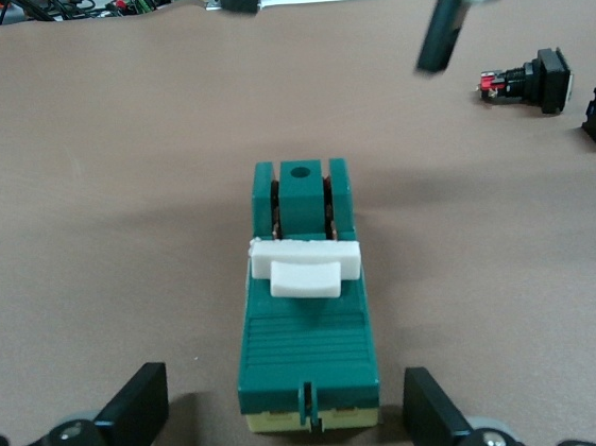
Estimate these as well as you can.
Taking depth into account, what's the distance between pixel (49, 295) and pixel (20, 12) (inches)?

Straight line: 25.5 inches.

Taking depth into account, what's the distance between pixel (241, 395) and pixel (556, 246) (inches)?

Straight line: 6.7 inches.

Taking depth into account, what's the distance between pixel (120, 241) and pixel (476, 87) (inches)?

Straight line: 12.2 inches.

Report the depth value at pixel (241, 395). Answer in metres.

The depth is 0.124 metres.

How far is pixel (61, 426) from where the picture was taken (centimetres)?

Roughly 10.7 centimetres.

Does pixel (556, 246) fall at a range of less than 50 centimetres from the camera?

yes

